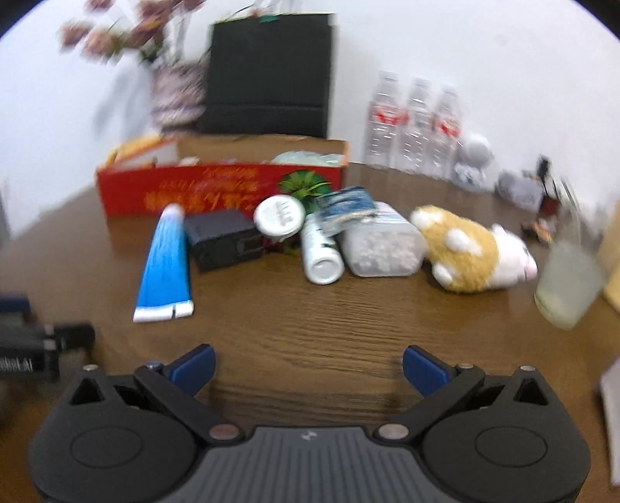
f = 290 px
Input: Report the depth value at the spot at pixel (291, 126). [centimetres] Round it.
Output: about 50 cm
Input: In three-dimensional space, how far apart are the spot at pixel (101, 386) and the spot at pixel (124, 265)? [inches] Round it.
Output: about 8 in
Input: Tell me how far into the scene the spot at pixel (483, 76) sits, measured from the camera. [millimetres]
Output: about 447 mm
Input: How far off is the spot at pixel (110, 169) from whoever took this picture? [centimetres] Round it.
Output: about 31 cm
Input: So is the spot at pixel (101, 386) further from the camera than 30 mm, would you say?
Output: yes
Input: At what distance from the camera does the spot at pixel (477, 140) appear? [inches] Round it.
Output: about 19 in
